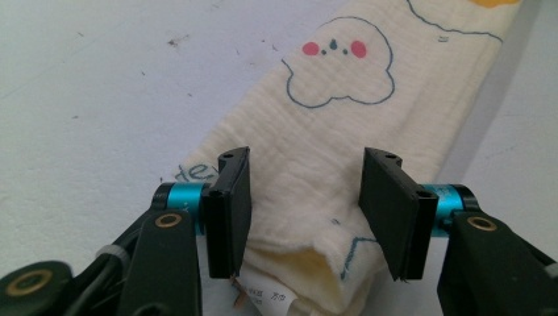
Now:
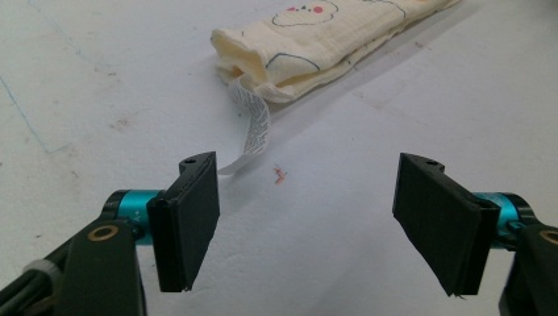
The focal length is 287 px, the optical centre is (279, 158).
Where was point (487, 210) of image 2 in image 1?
on the gripper
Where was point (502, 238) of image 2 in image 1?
on the gripper
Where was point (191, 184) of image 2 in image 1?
on the gripper
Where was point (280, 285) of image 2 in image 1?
out of view
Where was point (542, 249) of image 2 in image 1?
on the gripper
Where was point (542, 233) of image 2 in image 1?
on the gripper
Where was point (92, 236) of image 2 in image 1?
on the gripper
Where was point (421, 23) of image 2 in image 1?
out of view
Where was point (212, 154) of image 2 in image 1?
on the gripper
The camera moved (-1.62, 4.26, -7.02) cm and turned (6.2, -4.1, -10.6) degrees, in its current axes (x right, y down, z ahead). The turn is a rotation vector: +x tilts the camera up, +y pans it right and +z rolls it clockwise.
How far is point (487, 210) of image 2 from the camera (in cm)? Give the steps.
Match in image 1: it moves with the camera, so can't triangulate
Depth ≈ 6.6 cm
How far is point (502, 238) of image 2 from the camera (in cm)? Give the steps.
Match in image 1: it moves with the camera, so can't triangulate
Depth ≈ 7.2 cm
